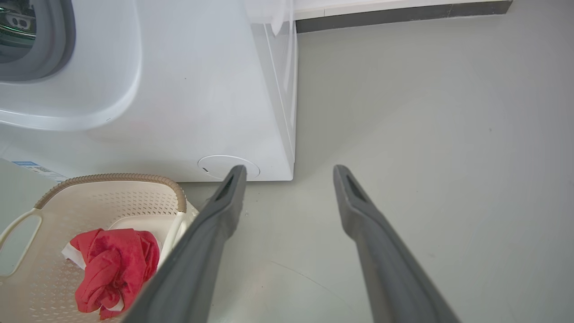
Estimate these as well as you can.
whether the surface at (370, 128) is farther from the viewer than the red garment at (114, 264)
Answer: Yes
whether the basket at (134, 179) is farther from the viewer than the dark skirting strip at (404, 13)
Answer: No
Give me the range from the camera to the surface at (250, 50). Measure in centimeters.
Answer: Depth: 20.4 centimeters.
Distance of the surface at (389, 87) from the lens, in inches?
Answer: Estimated at 23.1 inches.
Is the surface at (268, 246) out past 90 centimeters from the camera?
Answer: No
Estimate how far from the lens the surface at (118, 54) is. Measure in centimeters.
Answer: Close to 23.3 centimeters.
